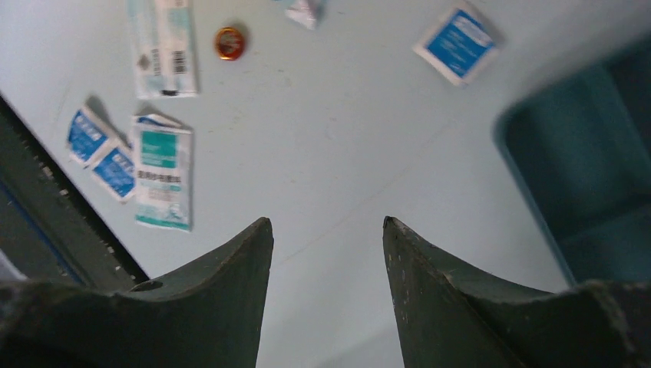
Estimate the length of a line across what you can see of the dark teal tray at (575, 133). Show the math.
Physical size ≈ 15.8 cm
Edge pixels: (573, 76), (573, 281)
Size in the image = 281 - 76 = 205 px
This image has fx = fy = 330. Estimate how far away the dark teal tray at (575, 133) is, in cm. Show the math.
Distance from the camera = focal length · physical size / size in the image = 330 · 15.8 / 205 = 25.4 cm
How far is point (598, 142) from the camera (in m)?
0.241
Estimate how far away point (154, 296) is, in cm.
6.2
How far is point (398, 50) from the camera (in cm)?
25.6
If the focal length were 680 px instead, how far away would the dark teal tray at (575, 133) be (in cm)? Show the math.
Distance from the camera = focal length · physical size / size in the image = 680 · 15.8 / 205 = 52.4 cm
